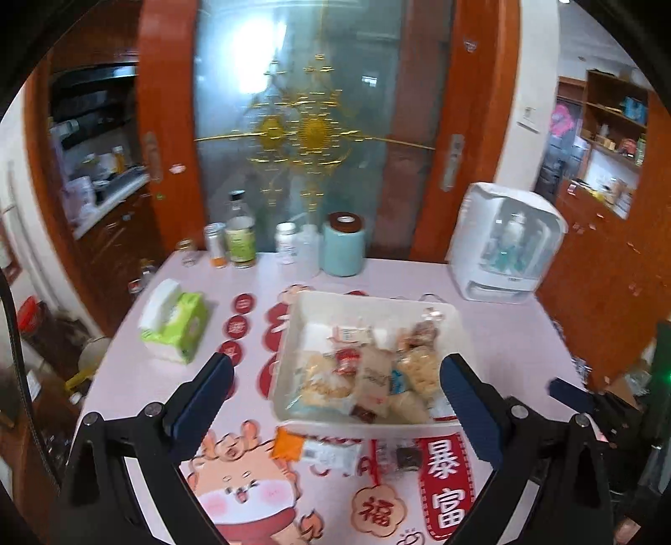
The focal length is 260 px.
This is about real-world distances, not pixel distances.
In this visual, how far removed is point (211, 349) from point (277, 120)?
0.524 m

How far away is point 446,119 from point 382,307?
47.2cm

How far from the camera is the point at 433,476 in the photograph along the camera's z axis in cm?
29.6

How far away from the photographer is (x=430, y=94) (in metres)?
0.460

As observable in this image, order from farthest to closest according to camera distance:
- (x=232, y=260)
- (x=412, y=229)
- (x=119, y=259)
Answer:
1. (x=119, y=259)
2. (x=412, y=229)
3. (x=232, y=260)

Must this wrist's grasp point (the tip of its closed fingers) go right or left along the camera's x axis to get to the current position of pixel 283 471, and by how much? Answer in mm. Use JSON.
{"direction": "left", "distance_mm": 73}

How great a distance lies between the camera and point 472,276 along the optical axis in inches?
21.63

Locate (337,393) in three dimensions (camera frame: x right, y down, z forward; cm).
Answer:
(0.6, 16.7, 36.9)

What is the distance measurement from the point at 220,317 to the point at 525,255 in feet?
2.431

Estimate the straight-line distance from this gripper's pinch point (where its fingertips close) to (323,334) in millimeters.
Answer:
378

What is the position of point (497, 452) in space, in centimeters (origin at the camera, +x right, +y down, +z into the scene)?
(4.9, 5.1, 5.4)

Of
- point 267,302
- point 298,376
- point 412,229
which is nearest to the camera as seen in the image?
point 298,376

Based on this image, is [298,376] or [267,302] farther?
[267,302]

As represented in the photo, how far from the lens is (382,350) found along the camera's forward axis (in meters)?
0.433

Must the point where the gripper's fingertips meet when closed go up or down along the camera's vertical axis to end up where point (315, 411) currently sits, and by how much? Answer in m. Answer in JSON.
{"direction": "down", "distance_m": 0.164}

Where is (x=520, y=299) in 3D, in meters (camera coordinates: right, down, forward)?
(0.537, 0.045, 0.600)

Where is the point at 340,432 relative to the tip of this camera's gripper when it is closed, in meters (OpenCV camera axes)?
(0.009, 0.171, 0.186)

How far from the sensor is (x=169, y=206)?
0.618m

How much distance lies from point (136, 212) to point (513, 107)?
1869mm

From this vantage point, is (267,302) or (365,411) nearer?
(365,411)

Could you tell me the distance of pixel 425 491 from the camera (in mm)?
276

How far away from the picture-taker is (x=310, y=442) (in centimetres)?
33.4

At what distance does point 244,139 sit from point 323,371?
21.66 inches

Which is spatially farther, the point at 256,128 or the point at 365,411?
the point at 256,128

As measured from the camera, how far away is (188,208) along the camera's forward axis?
0.616 m

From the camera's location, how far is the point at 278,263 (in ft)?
2.212

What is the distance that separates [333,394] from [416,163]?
0.562 m
